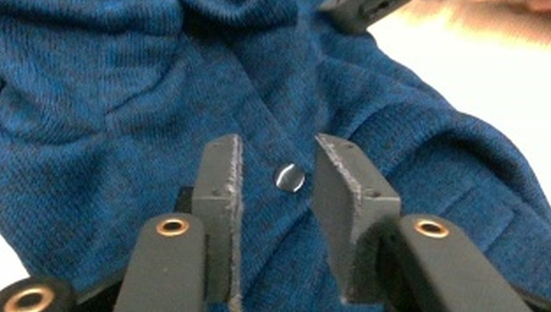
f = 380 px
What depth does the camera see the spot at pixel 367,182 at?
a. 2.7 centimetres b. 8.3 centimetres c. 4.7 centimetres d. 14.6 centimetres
b

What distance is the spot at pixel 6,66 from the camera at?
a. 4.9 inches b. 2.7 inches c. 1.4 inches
a

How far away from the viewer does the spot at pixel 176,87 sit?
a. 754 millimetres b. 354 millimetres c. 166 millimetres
c

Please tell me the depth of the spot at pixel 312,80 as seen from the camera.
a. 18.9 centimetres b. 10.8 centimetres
a

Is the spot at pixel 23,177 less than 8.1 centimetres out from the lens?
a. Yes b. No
b

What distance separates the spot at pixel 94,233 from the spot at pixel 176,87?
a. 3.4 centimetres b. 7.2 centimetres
b

